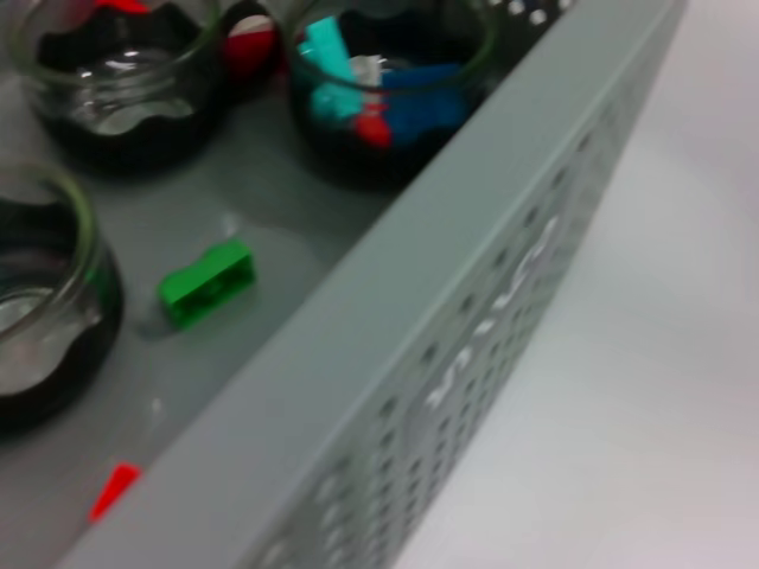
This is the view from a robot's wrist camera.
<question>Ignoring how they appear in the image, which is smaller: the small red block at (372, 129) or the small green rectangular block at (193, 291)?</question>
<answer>small red block</answer>
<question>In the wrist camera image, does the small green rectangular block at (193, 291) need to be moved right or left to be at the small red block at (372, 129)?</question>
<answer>right</answer>
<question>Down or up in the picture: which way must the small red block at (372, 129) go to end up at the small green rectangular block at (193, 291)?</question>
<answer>down</answer>
